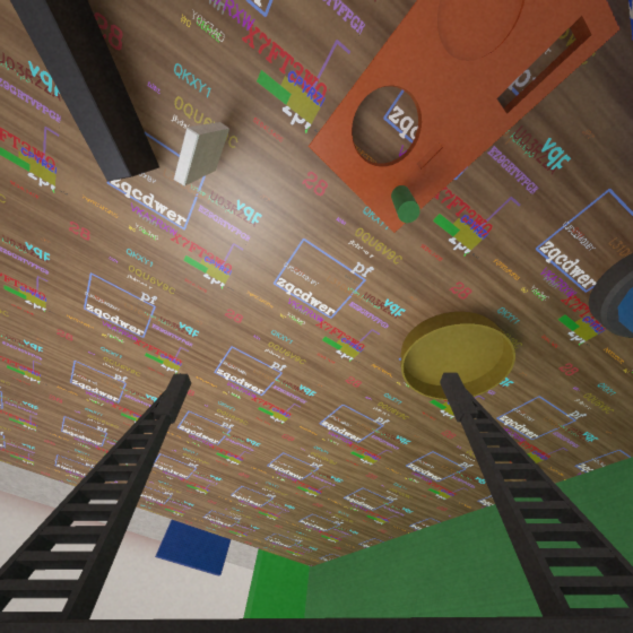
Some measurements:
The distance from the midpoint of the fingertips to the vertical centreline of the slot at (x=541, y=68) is 0.165 m.
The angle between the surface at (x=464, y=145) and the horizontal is 0°.
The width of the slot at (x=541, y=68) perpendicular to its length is 0.012 m.
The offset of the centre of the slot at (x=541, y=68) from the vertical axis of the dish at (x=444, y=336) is 0.241 m.
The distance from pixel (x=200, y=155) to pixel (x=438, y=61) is 0.161 m.
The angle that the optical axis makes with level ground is 54°.
